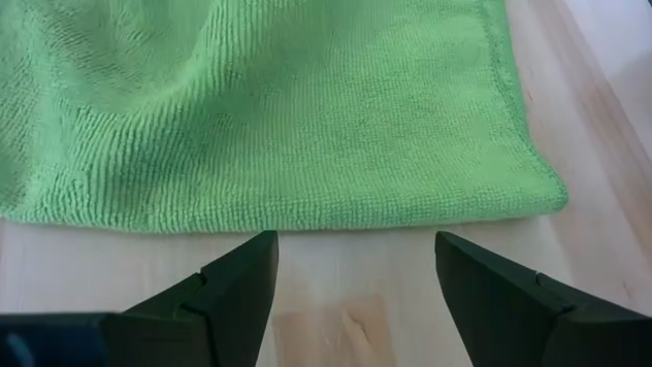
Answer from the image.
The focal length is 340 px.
Q: ok so pixel column 520, row 332 and pixel column 18, row 60, which one is further away from the camera in this shot
A: pixel column 18, row 60
Q: Tell me how far it is between pixel column 18, row 60 and pixel column 523, row 25. [centimeters]
A: 24.8 cm
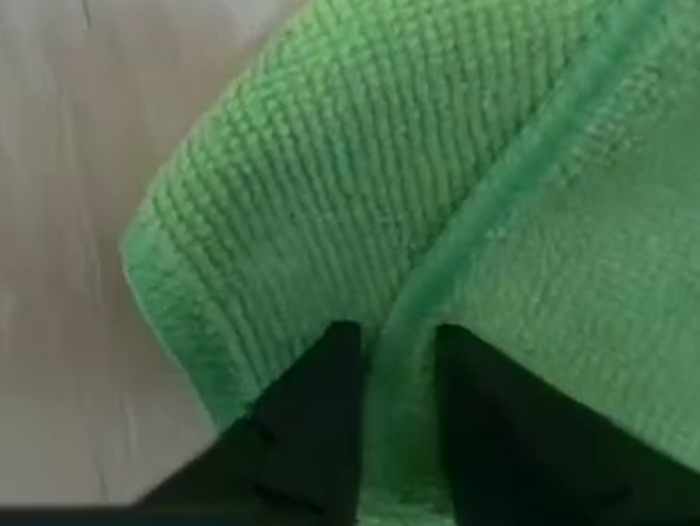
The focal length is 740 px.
Q: Tell me how far it is between pixel column 429, row 270 and pixel column 490, row 465. [centimeters]
A: 2.7 cm
